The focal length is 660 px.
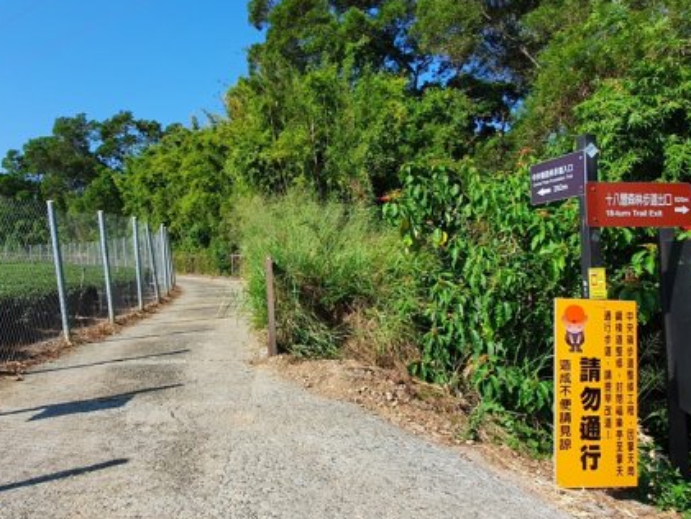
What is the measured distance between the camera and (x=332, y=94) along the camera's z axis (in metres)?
16.5

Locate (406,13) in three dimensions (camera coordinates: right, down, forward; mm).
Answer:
(2595, -10570, 28296)

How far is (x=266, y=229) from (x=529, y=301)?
467 cm

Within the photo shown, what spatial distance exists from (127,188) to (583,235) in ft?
172

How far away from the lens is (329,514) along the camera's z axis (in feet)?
12.2

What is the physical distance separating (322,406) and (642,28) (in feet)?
22.5

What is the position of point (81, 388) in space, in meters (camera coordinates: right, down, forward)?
(-2.58, 1.26, 6.34)

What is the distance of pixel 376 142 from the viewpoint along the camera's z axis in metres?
15.0

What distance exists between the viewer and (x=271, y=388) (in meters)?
6.50

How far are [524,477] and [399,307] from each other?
226 centimetres

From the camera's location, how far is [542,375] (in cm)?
568

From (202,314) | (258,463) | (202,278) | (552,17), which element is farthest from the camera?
(202,278)

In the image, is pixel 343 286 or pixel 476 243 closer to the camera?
pixel 476 243

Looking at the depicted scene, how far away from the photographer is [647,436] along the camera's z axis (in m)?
6.28

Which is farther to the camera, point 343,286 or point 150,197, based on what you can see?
point 150,197

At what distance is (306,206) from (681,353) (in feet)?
20.2

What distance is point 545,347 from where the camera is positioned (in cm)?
558

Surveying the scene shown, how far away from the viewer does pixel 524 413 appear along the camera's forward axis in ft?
18.1

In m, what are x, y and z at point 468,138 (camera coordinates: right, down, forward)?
(4.17, -4.14, 22.88)

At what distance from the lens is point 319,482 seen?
4173mm

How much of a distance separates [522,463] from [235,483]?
2.07 meters

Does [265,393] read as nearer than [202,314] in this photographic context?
Yes

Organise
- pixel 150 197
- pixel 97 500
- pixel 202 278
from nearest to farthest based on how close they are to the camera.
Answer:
pixel 97 500, pixel 202 278, pixel 150 197
